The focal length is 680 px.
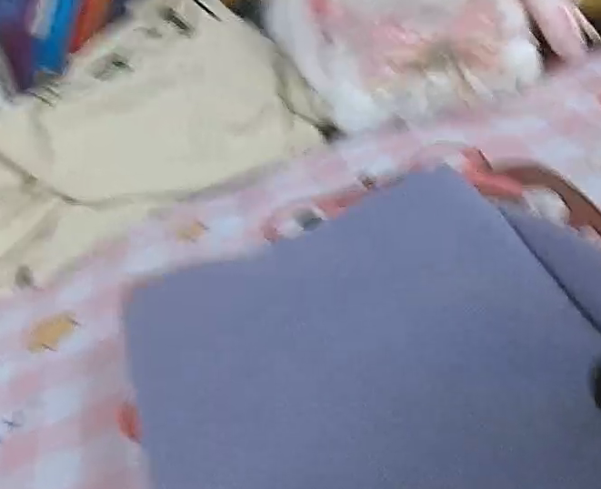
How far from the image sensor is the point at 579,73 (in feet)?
1.557

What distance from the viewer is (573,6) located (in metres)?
0.453

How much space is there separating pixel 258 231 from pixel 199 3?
0.217m

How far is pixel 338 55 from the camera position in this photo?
0.453 metres

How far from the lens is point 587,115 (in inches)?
16.42

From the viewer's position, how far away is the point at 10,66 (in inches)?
21.37

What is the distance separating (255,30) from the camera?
0.495 m

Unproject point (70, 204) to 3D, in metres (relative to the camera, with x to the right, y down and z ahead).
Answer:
(-0.169, -0.033, 0.478)

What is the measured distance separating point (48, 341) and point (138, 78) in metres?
0.212

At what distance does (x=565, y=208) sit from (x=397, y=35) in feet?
0.565

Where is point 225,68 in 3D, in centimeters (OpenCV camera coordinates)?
(-5.6, -12.8, 48.3)

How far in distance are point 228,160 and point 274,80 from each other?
0.065 meters

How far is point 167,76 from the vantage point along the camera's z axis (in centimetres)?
49.2

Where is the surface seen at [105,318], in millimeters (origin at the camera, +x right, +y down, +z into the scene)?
(-116, 40, 388)

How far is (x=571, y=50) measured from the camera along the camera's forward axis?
18.29 inches

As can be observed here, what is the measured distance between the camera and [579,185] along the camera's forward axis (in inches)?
13.81
